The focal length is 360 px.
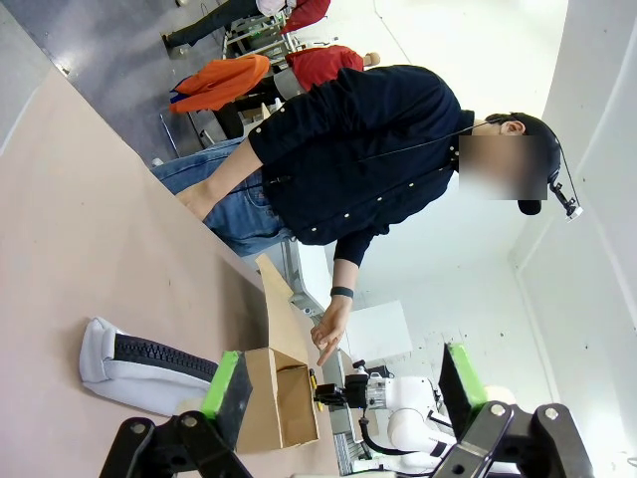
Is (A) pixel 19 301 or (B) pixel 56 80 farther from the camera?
(B) pixel 56 80

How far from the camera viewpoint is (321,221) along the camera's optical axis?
86.3 centimetres

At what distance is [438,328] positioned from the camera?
3.362 metres

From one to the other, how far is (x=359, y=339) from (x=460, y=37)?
8.289 ft

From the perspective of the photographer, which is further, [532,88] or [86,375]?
[532,88]

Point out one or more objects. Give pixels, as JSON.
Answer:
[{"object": "box", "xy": [284, 399]}]

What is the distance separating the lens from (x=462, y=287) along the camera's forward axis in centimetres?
344.8

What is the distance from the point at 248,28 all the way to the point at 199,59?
2.940 ft

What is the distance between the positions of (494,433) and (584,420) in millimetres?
3480

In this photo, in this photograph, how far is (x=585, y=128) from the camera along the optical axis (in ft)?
5.439

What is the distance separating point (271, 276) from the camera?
0.745 meters

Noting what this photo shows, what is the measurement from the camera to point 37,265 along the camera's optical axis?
0.283 metres

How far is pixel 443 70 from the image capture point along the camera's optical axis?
2.734 meters

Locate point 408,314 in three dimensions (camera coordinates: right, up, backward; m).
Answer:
(0.899, -0.698, -3.498)

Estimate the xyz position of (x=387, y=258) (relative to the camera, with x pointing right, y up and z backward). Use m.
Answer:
(0.613, -0.124, -3.175)

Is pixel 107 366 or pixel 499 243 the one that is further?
pixel 499 243

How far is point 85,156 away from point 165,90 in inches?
77.58

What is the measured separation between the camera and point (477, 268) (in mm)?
3482
